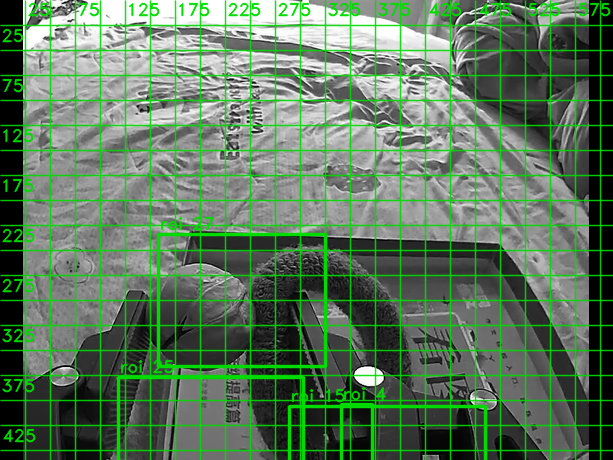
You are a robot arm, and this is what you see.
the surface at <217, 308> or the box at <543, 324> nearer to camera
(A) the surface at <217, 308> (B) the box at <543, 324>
A
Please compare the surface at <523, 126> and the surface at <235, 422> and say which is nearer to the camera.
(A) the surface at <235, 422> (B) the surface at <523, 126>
A
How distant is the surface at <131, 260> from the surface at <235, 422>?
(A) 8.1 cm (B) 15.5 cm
B
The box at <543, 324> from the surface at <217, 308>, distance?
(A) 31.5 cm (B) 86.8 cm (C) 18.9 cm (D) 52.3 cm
A
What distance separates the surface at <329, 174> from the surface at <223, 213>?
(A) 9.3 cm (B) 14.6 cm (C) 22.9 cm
B
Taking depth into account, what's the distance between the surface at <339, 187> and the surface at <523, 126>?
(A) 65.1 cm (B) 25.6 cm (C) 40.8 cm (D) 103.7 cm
A
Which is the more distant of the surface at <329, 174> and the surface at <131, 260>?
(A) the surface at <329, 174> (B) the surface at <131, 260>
A
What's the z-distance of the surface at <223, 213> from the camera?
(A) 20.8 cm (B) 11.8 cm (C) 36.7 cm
C
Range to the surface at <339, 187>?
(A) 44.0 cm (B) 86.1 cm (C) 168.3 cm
A
